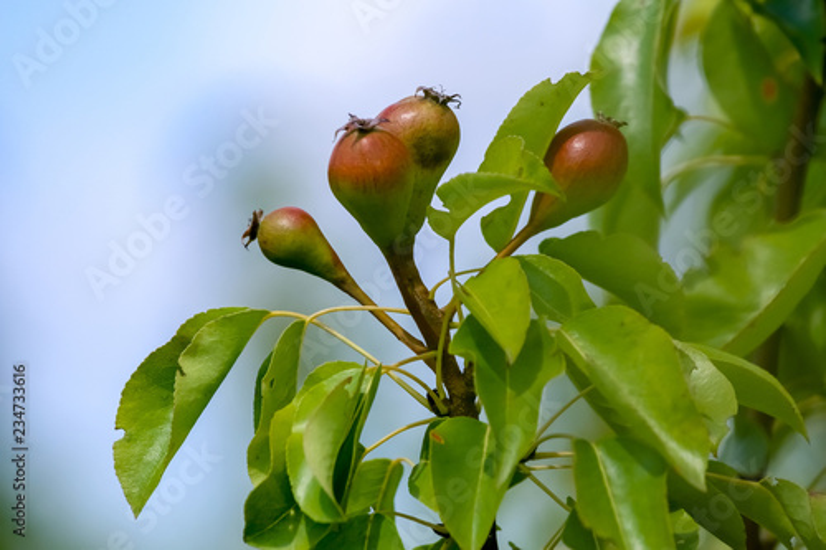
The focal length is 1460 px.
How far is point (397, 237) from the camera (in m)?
0.318
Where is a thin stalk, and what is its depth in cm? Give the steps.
Pixel: (326, 329)
Opposite edges: (271, 311), (379, 362)
Apparent span = sqrt((379 - 271)**2 + (362 - 311)**2) = 119 px
Physical span ~ 2.7 cm
Distance from the camera = focal length * physical span / apparent span = 1460 * 2.7 / 119 = 33.1 cm
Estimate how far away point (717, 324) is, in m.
0.392
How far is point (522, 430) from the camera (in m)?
0.283
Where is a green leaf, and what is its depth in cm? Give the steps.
Pixel: (164, 407)
Opposite edges: (121, 486), (223, 308)
Apparent span = sqrt((223 - 121)**2 + (486 - 308)**2) = 205 px
Physical span ~ 4.6 cm
Distance from the camera = focal length * physical span / apparent span = 1460 * 4.6 / 205 = 32.8 cm
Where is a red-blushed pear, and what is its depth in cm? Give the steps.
Pixel: (425, 144)
Opposite edges: (412, 237), (425, 88)
Apparent span = sqrt((425 - 412)**2 + (237 - 88)**2) = 150 px
Physical span ~ 3.2 cm
Distance from the camera = focal length * physical span / apparent span = 1460 * 3.2 / 150 = 31.1 cm
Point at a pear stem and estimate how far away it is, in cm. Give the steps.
Pixel: (431, 329)
Opposite edges: (395, 250), (471, 417)
Apparent span = sqrt((471 - 395)**2 + (417 - 250)**2) = 183 px
Physical span ~ 4.0 cm
Distance from the camera = focal length * physical span / apparent span = 1460 * 4.0 / 183 = 31.9 cm
